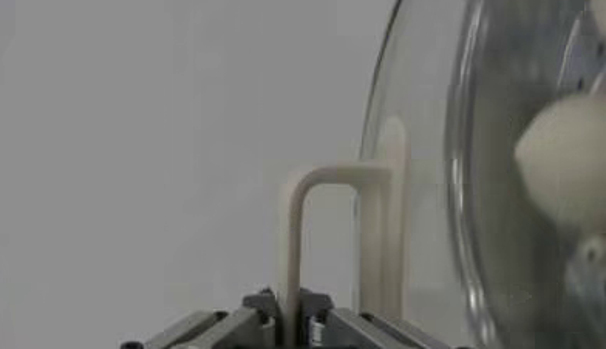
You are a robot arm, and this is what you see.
<question>Could you work out the distance between the cover @ (493, 73) and pixel (175, 198)? [inches] Roughly is fine. Tell me briefly.</question>
<answer>About 13in, straight-line.</answer>
<question>Could you work out the distance between pixel (229, 91) and pixel (506, 104)? [inches] Roughly is fine. Tell me briefly.</question>
<answer>About 11in, straight-line.</answer>
<question>Could you work out the distance between pixel (153, 5) and pixel (229, 190)? [inches] Roughly is fine. Tell me briefly.</question>
<answer>About 8in, straight-line.</answer>
